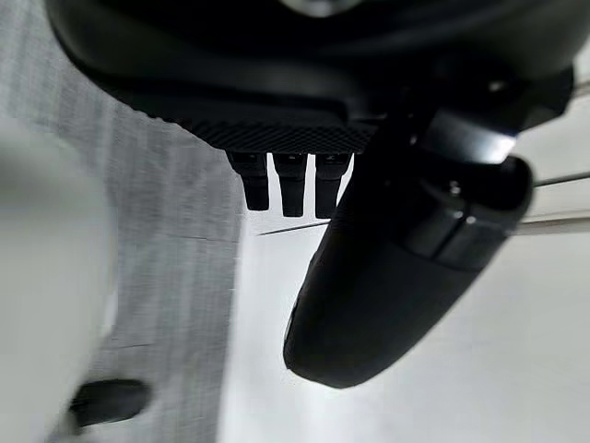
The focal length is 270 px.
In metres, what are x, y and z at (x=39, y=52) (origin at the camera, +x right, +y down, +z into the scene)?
(-0.469, -0.318, 0.463)

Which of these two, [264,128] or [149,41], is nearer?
[149,41]

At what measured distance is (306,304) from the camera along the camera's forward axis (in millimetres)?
58

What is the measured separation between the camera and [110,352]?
0.499 meters

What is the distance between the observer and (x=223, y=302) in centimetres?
60.7

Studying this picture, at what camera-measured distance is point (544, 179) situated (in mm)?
139

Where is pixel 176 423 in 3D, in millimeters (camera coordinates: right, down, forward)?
(-265, 375, 550)

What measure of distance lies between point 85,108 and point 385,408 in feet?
2.142

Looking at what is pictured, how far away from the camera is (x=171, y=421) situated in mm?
545

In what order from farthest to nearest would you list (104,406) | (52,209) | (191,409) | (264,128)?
1. (191,409)
2. (104,406)
3. (52,209)
4. (264,128)

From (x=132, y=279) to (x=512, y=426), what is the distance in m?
0.581

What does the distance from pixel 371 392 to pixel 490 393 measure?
94 mm

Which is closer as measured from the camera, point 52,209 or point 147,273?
point 52,209

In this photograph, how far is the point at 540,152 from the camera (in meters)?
0.140

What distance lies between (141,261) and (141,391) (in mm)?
245

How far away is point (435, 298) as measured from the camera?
4.7cm

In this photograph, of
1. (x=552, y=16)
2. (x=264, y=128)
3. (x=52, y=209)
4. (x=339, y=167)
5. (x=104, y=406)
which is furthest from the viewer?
(x=104, y=406)

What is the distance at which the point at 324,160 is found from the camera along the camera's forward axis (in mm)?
121

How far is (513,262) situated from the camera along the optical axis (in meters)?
0.144

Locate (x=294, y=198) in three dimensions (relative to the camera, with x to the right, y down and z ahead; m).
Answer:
(-0.008, -0.021, 0.158)

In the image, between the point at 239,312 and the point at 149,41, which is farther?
the point at 239,312

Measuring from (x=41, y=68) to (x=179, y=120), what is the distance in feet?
2.122
